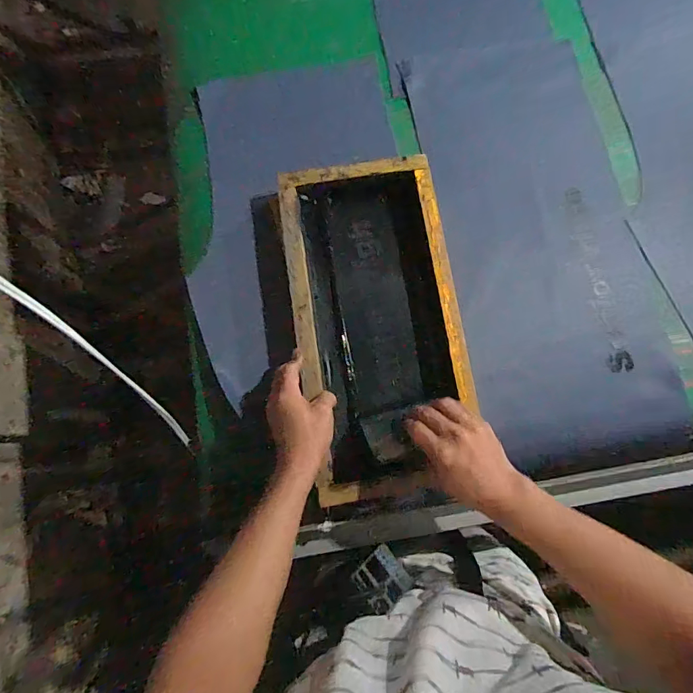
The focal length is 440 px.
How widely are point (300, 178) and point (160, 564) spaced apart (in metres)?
1.399

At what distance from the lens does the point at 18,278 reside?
1.337 metres

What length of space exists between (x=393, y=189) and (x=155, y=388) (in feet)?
5.405

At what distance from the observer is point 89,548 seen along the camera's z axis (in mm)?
1318

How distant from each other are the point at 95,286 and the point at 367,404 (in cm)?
161.8

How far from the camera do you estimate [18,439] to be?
108.9 cm

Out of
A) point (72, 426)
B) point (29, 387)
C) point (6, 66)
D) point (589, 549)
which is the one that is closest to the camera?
point (589, 549)

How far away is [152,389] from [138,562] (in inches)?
29.15

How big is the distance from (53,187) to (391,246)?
1.641 meters

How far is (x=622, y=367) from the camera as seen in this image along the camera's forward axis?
1.967 ft

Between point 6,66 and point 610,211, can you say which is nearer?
point 610,211

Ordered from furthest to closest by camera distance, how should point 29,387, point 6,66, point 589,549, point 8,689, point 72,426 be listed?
1. point 6,66
2. point 72,426
3. point 29,387
4. point 8,689
5. point 589,549

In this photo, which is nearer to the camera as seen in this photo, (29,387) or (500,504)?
(500,504)

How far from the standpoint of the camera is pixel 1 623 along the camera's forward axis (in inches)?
37.62

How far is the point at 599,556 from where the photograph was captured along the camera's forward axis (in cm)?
39.9

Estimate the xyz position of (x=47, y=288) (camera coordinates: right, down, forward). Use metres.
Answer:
(-0.967, -0.190, 1.465)

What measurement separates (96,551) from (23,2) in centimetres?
229.0

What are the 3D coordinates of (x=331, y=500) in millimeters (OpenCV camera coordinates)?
(-18, 183, 527)

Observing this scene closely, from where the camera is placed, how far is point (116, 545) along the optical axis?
1381 millimetres

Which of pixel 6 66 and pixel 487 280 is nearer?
pixel 487 280

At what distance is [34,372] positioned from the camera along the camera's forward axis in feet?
3.987

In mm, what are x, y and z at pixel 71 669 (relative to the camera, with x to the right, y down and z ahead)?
(-674, 794, 1101)

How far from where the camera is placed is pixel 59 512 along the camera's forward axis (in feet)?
4.110
